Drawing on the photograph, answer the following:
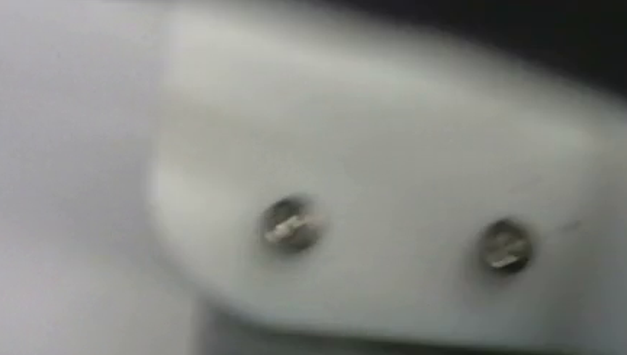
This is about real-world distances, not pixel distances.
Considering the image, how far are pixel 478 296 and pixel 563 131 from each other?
0.02 m

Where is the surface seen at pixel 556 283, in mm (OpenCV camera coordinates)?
(22, 10, 54)

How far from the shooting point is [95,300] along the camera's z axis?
0.24m

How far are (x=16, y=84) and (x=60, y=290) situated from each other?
0.314 ft

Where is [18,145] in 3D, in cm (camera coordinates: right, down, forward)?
(-11.2, -1.1, 27.1)

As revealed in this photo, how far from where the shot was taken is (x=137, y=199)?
0.26 m

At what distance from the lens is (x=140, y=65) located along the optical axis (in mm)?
290

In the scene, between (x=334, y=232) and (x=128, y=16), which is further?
(x=128, y=16)

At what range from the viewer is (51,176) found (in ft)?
0.86

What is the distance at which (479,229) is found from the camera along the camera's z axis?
0.06 meters

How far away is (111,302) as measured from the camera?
23.5 centimetres

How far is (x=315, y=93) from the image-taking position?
0.193 ft

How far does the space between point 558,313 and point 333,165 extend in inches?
0.98

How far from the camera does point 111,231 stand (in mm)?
250

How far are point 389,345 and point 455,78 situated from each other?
0.088ft

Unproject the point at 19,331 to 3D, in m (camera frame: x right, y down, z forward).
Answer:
(-0.099, 0.053, 0.232)

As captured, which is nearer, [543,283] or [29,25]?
[543,283]

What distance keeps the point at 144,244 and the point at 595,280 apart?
0.698ft

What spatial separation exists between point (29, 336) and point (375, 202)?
0.680ft

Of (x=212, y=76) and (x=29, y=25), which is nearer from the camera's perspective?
(x=212, y=76)

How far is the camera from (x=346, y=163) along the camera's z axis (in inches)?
2.29
